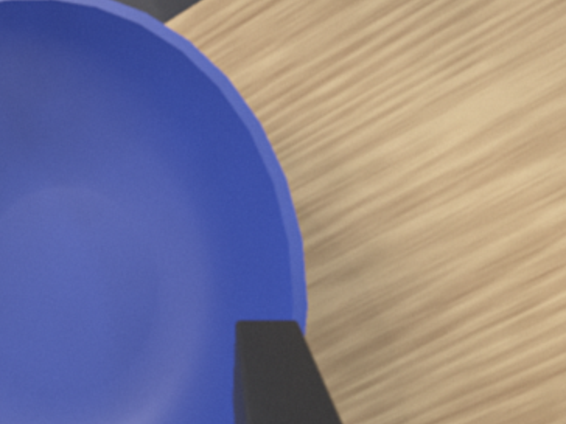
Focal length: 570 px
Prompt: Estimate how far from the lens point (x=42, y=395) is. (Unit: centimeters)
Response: Looks like 16.5cm.

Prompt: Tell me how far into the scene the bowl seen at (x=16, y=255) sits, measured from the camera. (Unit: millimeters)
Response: 172mm or so.

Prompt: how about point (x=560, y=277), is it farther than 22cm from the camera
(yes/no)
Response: no

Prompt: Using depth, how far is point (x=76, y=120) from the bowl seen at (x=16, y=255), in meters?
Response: Looks like 0.047m.

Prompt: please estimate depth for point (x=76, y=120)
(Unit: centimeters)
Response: I'd estimate 16.8cm.

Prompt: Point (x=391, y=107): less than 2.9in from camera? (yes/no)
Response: no

